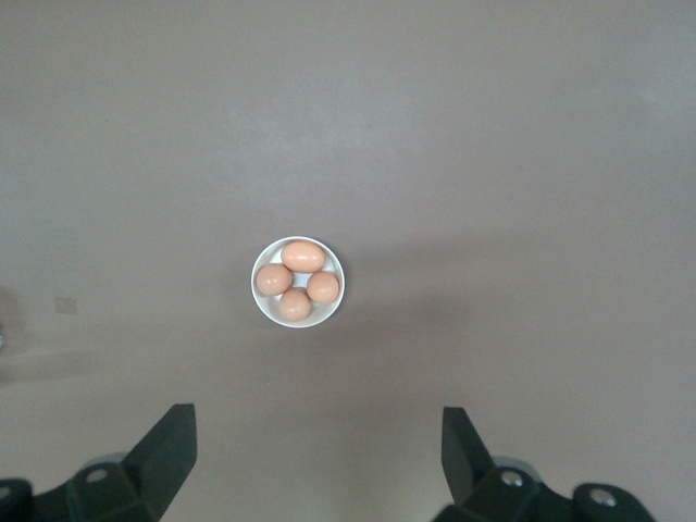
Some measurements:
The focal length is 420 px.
Relative to the gripper, is the bowl near (269, 305) on the left?

yes

Along the gripper's pointing direction, would the orange-brown egg near (322, 285) lie beyond a 27 centimeters advance?

yes

Approach-axis distance from fingertips to the bowl near (269, 305), please. Report lengths in centimetres. Tell me briefly.

38.8 centimeters or so.

Which direction, left or right, aligns the end effector with the orange-brown egg near (322, 285)? Tell me briefly.

Left for the orange-brown egg near (322, 285).

